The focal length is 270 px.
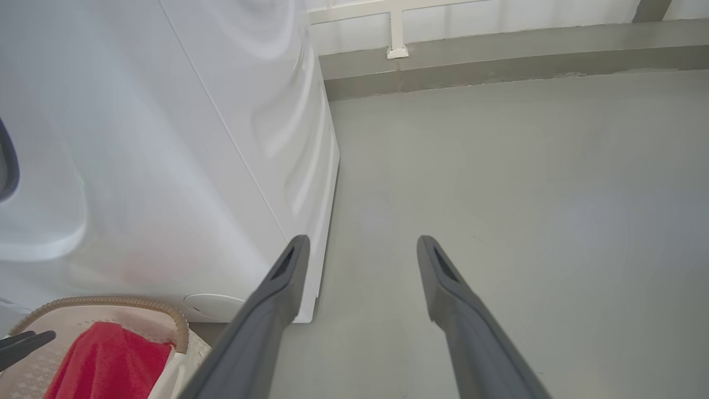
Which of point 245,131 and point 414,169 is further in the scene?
point 414,169

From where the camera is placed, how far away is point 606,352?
35.8 cm

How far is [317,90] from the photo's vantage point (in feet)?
1.756

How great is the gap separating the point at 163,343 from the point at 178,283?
14.5cm

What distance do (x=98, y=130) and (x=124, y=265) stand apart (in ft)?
0.660

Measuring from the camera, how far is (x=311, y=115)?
47.6cm

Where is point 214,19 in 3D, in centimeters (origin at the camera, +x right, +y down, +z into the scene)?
(-11.3, -16.5, 21.2)

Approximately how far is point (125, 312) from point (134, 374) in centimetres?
8.6

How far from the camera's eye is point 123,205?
0.225 meters

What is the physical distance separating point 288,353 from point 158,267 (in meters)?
0.232

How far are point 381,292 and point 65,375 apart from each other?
1.485 ft

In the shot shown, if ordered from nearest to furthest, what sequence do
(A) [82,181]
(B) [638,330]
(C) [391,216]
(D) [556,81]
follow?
(A) [82,181] → (B) [638,330] → (C) [391,216] → (D) [556,81]

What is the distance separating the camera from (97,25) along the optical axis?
12.6 cm

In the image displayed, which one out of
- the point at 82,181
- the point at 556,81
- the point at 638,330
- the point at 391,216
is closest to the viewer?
the point at 82,181

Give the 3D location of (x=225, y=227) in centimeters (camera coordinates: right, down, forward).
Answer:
(-11.6, 0.3, 24.2)

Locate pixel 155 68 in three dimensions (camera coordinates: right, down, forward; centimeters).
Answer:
(-11.8, -9.3, 15.6)

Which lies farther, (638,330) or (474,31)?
(474,31)

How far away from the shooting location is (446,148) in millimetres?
713

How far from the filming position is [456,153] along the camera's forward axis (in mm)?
694

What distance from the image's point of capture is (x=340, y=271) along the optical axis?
0.513 metres

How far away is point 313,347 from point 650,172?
0.770 m

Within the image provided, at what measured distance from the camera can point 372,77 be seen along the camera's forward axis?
0.926m

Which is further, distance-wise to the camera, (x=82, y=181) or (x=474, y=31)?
(x=474, y=31)
